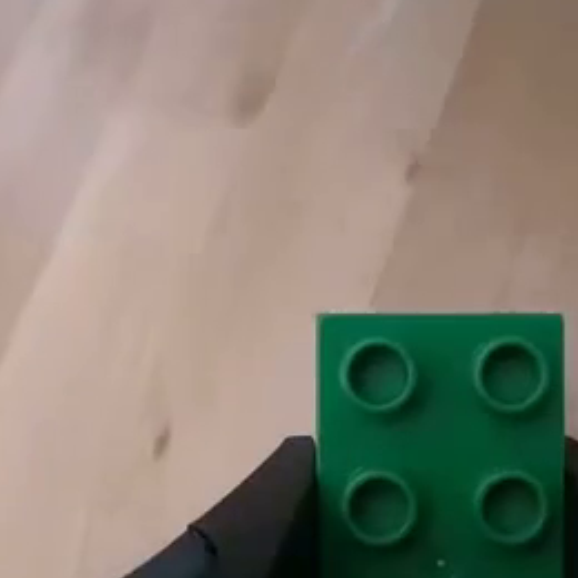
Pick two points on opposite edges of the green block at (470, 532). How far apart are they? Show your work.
True size: about 2.9 cm
Edges: (321, 532), (561, 532)
Apparent size = 561 - 321 = 240 px
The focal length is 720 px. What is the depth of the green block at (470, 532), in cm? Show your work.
Depth = focal length * true size / apparent size = 720 * 2.9 / 240 = 8.7 cm
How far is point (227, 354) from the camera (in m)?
0.165
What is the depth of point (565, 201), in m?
0.150
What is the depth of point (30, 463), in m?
0.174
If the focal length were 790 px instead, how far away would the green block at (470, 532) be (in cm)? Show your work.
Depth = focal length * true size / apparent size = 790 * 2.9 / 240 = 9.5 cm
